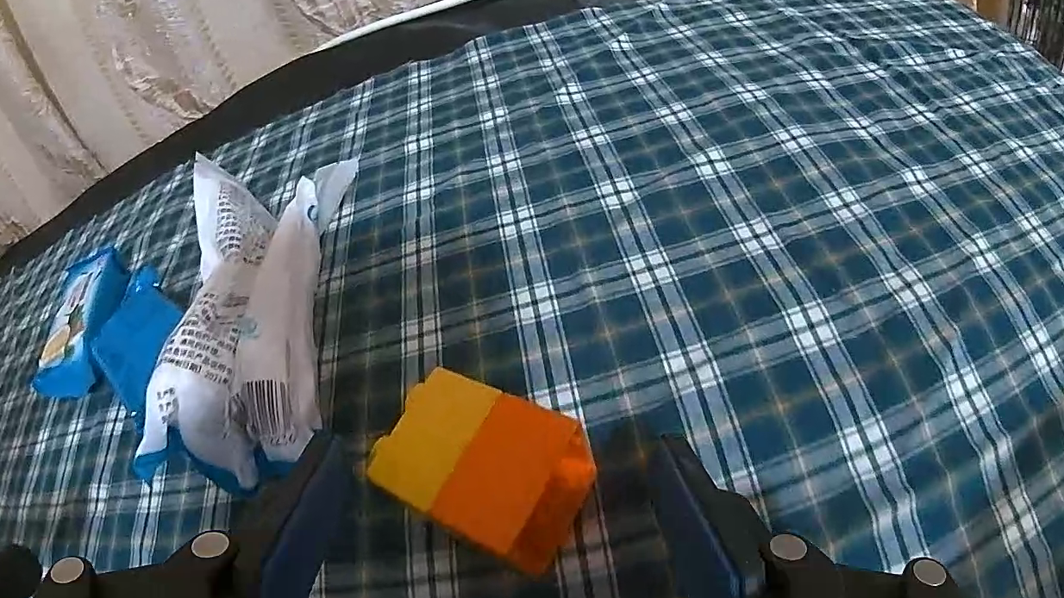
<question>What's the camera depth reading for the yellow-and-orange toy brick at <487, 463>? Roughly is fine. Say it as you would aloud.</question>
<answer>ten centimetres</answer>
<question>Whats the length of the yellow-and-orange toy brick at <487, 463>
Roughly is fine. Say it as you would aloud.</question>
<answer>five centimetres</answer>
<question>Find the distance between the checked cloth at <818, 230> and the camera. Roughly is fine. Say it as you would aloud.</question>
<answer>fifteen centimetres</answer>
